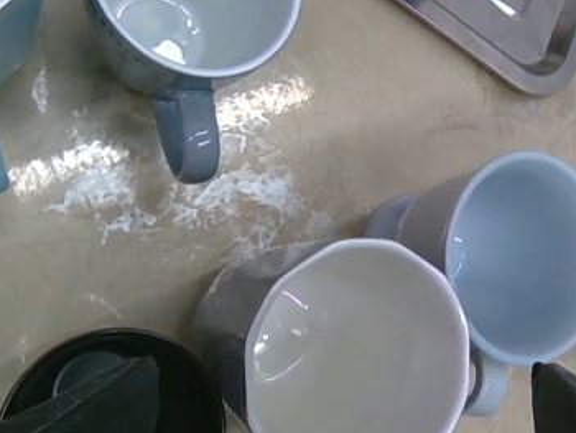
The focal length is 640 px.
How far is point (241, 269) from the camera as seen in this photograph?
26.3 centimetres

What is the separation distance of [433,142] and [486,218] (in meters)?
0.061

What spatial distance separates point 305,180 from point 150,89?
0.090 meters

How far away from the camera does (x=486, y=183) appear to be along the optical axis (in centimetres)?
26.9

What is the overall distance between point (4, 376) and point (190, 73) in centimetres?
14.8

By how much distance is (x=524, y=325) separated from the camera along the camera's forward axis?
0.270 meters

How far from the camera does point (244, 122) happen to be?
0.309 m

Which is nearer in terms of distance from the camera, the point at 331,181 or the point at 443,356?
the point at 443,356

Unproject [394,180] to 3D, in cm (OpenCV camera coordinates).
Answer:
(5.6, -1.9, 33.5)

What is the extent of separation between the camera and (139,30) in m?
0.290

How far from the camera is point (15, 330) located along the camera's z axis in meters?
0.272

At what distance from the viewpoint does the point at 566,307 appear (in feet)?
0.874

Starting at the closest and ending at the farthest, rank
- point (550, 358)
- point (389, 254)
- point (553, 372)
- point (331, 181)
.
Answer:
1. point (553, 372)
2. point (389, 254)
3. point (550, 358)
4. point (331, 181)

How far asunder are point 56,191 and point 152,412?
6.21 inches

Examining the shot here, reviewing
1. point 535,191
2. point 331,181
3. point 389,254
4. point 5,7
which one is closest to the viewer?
point 5,7

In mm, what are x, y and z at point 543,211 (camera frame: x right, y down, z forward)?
(115, -3, 276)

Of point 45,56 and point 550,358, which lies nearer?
point 550,358

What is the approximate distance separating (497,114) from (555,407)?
0.269 m

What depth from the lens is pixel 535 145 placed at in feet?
1.210

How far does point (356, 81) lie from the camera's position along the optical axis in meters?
0.330

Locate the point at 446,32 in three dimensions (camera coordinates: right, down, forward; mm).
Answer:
(85, -98, 342)

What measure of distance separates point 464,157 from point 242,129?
126 millimetres

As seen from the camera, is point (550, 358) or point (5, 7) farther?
point (550, 358)
